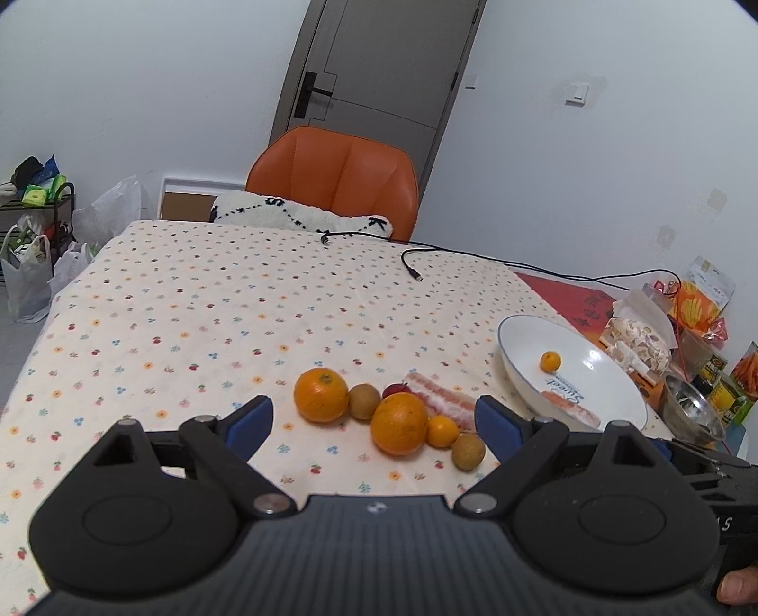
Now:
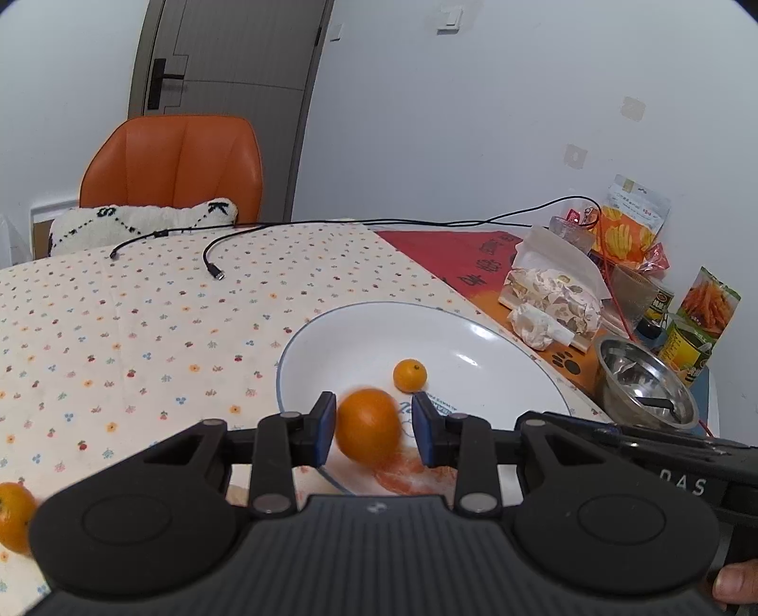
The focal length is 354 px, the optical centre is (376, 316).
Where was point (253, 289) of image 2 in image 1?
[446, 293]
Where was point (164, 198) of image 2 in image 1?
[323, 204]
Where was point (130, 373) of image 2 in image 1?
[381, 326]
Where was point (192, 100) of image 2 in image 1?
[336, 118]
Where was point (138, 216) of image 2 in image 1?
[303, 213]
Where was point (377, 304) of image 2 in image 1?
[538, 319]
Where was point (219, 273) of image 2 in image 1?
[418, 276]
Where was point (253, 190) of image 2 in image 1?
[408, 215]
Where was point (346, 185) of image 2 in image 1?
[466, 225]
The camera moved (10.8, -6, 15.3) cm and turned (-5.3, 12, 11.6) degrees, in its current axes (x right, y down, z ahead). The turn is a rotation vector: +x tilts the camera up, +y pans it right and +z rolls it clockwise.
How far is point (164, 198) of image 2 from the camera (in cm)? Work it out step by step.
Match in image 1: (323, 204)
Lens distortion: too large to triangulate
Estimated depth ≈ 72.2 cm
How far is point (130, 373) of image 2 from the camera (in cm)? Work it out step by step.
Match in image 1: (381, 326)
Lens distortion: too large to triangulate
Estimated depth ≈ 21.4 cm
